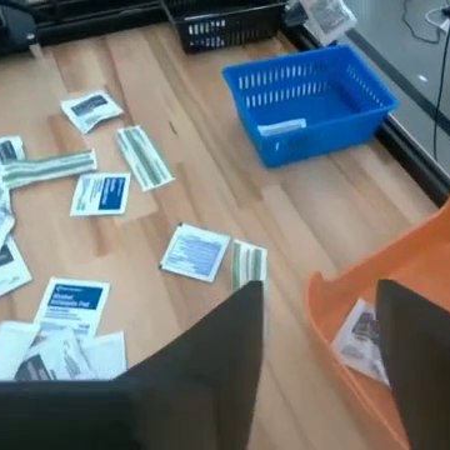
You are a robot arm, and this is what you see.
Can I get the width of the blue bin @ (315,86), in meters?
0.154m
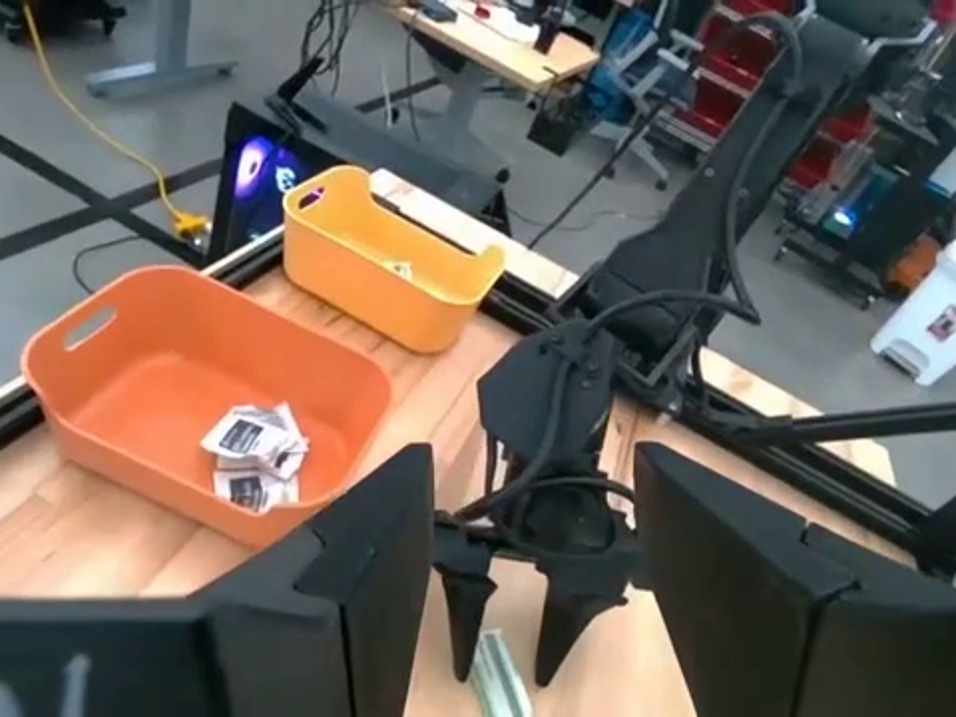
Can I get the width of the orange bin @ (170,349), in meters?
0.213m
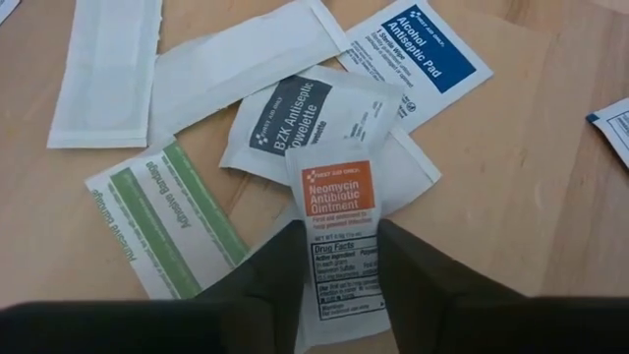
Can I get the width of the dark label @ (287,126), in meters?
0.023m
